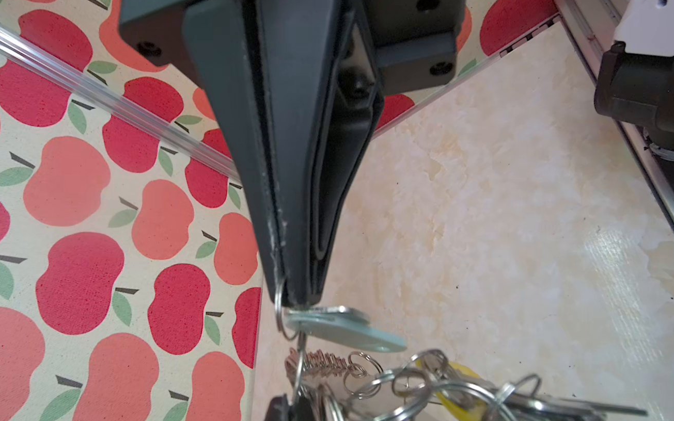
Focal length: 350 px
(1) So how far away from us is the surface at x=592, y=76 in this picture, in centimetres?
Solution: 51.8 centimetres
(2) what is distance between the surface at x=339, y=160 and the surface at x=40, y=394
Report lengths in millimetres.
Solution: 685 millimetres
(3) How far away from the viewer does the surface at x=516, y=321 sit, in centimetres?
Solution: 46.1 centimetres
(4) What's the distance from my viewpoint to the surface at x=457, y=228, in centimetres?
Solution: 56.1 centimetres
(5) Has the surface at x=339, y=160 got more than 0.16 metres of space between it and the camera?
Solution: nope
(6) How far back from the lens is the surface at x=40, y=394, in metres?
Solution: 0.502 metres
